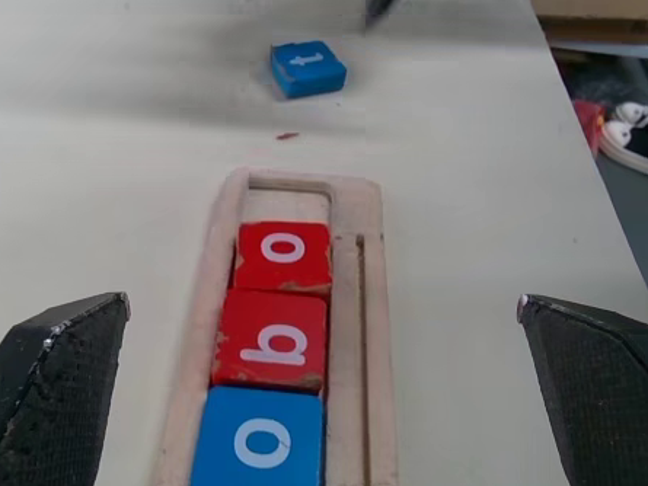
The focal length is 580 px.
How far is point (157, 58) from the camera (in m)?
0.29
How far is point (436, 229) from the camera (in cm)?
21.4
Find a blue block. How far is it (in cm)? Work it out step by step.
Pixel: (258, 456)
Endpoints: (199, 442), (321, 454)
Apparent span = √((321 − 199)² + (454 − 442)²) = 123 px
Real span ≈ 3.1 cm
Distance from the camera = focal length × real span / apparent span = 580 × 3.1 / 123 = 14.6 cm
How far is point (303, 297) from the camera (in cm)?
17.8
